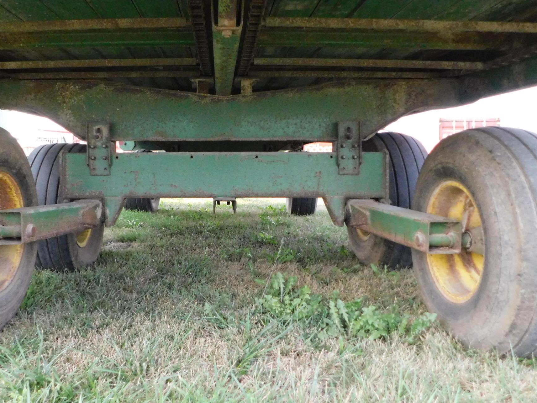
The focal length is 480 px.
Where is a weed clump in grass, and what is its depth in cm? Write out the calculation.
Pixel: (337, 313)
Endpoints: (259, 298), (423, 332)
Span in the image = √((423 - 259)² + (332 - 298)²) = 167 px
Physical span ≈ 63.0 cm
Depth = focal length × physical span / span in the image = 480 × 63.0 / 167 = 181.1 cm
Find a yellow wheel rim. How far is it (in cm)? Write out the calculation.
Pixel: (465, 262)
Endpoints: (453, 181), (459, 303)
Span in the image = √((459 - 453)² + (303 - 181)²) = 122 px
Physical span ≈ 48.4 cm
Depth = focal length × physical span / span in the image = 480 × 48.4 / 122 = 190.4 cm
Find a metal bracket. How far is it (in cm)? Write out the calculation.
Pixel: (407, 227)
Endpoints: (347, 210), (469, 240)
Span in the image = √((469 - 347)² + (240 - 210)²) = 126 px
Physical span ≈ 46.2 cm
Depth = focal length × physical span / span in the image = 480 × 46.2 / 126 = 176.0 cm
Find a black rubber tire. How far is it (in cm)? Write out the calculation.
Pixel: (398, 196)
Endpoints: (378, 264), (404, 135)
Span in the image = √((404 - 378)² + (264 - 135)²) = 132 px
Physical span ≈ 70.1 cm
Depth = focal length × physical span / span in the image = 480 × 70.1 / 132 = 254.9 cm
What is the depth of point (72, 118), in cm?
232.4
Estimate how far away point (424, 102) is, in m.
2.342
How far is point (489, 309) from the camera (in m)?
1.579
